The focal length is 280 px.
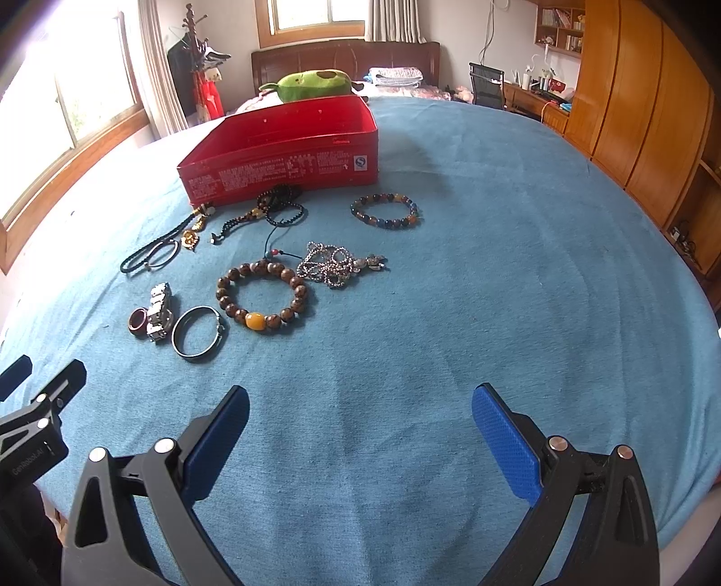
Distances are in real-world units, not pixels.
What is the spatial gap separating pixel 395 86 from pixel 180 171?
2275 mm

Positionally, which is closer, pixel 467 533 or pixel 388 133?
pixel 467 533

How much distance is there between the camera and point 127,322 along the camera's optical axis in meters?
0.203

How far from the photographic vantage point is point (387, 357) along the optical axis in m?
0.184

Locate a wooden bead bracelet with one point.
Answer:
(264, 295)

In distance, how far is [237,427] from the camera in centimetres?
9.4

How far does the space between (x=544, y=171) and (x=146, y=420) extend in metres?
0.617

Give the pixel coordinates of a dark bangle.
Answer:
(198, 334)

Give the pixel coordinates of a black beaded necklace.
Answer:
[275, 205]

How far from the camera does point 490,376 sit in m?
0.174

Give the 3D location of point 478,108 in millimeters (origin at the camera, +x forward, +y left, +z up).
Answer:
(574, -331, 556)

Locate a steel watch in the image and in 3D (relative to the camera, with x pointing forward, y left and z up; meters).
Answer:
(159, 312), at (0.195, 0.174, -0.004)

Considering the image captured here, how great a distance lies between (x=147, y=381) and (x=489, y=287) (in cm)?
29.6

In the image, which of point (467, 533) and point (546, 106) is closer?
point (467, 533)

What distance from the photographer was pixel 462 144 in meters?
0.390

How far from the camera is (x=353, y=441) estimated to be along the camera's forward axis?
0.503ft

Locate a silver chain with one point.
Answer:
(336,264)

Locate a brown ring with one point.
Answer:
[138, 321]

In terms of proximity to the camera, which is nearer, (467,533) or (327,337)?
(467,533)

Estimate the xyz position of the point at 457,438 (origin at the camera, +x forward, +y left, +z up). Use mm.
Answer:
(152, -61, -81)

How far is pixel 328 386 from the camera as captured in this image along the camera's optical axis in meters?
0.173

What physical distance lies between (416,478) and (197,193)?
14.24 inches

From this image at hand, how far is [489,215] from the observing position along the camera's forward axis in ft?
0.896
